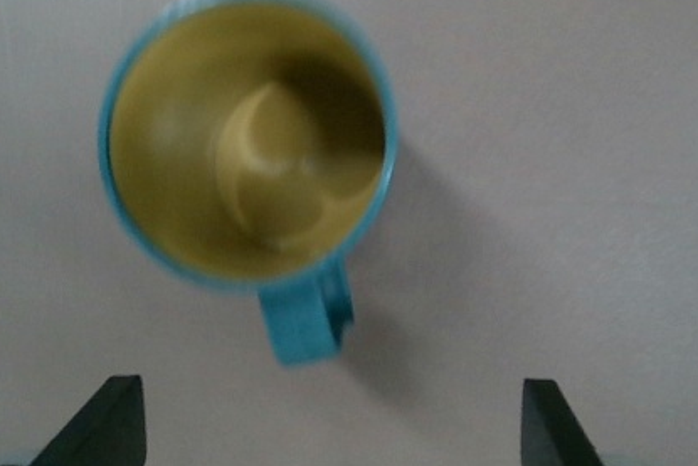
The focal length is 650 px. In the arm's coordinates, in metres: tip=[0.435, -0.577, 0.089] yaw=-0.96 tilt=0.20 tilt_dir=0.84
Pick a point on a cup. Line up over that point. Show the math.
Cup: at (251, 125)
Spot straight below the gripper: (360, 353)
Gap right in the image ≈ -0.042 m
Gap up in the image ≈ 0.092 m
Image right, in the arm's axes = (cos(yaw), sin(yaw)) = (cos(-0.96), sin(-0.96)) = (0.574, -0.819)
Image up, in the arm's axes = (-sin(yaw), cos(yaw)) = (0.819, 0.574)
Move = gap right · image right + gap up · image up = -0.042 · (0.574, -0.819) + 0.092 · (0.819, 0.574) = (0.051, 0.087) m
Goal = tip + move = (0.435, -0.577) + (0.051, 0.087) = (0.486, -0.490) m
Distance to move = √(0.051² + 0.087²) = 0.101 m
Lined up already (within 0.02 m)? 0.101 ≥ 0.02, so no
